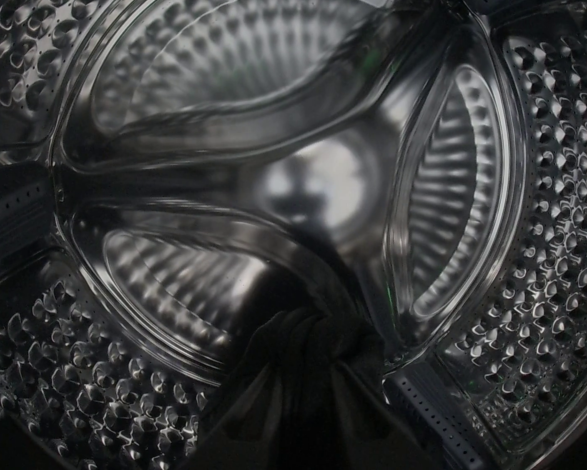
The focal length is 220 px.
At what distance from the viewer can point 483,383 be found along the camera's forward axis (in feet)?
0.552

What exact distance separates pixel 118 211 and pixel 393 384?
0.348 meters

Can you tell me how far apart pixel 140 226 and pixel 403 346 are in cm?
31.3

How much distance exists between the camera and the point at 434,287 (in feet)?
0.754

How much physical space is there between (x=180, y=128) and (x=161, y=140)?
1.9 centimetres

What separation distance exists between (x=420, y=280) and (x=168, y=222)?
0.863 ft

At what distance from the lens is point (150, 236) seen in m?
0.181

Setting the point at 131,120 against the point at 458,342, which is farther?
the point at 458,342

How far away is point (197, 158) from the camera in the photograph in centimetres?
15.7

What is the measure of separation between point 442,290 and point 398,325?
0.078 m

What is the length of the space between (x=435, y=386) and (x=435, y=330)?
0.075m

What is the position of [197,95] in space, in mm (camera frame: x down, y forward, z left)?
(-110, 147, 76)

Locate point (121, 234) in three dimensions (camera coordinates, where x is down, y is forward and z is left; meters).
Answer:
(-0.002, 0.176, 0.165)

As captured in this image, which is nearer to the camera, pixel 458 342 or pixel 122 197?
pixel 122 197

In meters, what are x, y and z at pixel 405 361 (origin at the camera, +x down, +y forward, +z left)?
(0.159, 0.227, -0.140)

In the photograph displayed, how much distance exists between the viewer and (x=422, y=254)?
21.0cm

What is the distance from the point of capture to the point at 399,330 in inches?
8.63

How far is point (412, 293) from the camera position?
219 mm

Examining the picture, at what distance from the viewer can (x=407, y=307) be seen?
0.726ft

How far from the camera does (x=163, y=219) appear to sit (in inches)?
6.85
